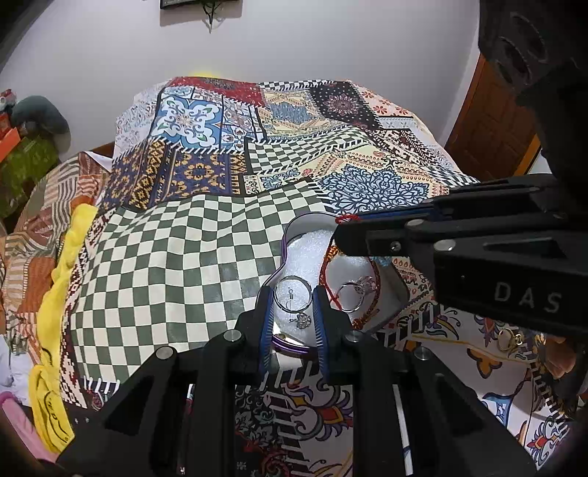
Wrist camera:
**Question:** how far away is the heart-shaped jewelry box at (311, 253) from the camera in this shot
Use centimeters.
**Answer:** 16.2 centimeters

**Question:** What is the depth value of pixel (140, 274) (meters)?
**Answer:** 0.142 meters

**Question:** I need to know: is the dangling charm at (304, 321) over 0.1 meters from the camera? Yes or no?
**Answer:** Yes

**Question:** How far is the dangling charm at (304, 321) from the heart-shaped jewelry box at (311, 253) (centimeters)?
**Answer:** 5.0 centimeters

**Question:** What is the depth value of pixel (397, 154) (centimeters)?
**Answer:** 33.5 centimeters

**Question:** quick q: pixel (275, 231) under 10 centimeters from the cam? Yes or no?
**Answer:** No

